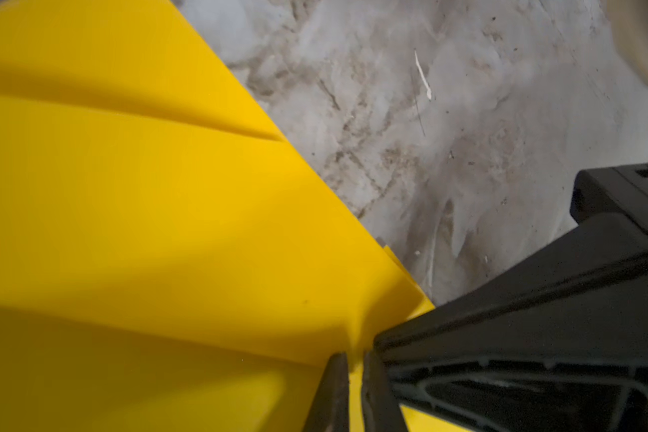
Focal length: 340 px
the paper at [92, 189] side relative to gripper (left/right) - left
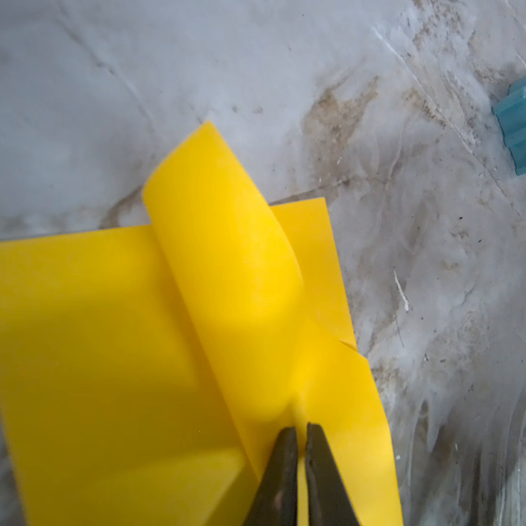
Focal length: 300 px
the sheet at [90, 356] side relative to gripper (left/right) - left
